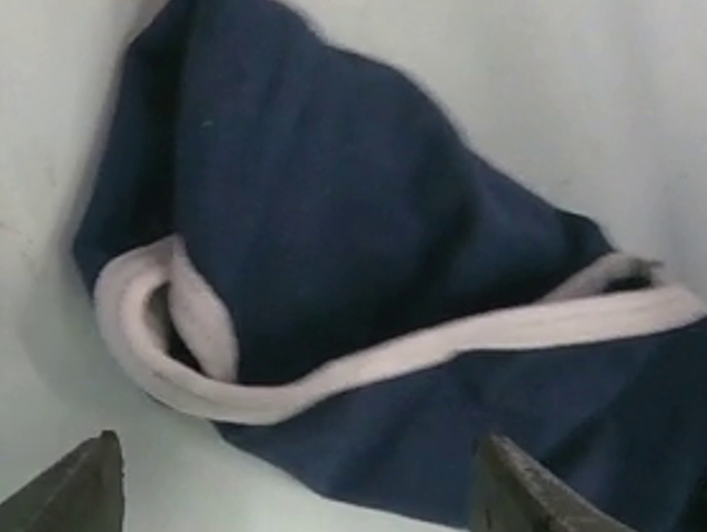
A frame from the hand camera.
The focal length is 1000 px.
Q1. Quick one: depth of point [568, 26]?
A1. ~25.3 cm

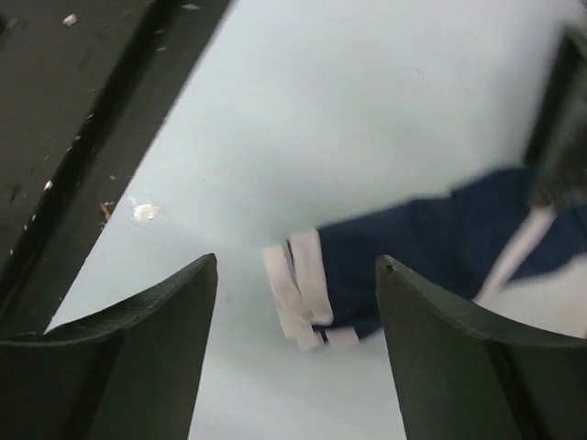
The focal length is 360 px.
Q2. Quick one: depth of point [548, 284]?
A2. ~26.0 cm

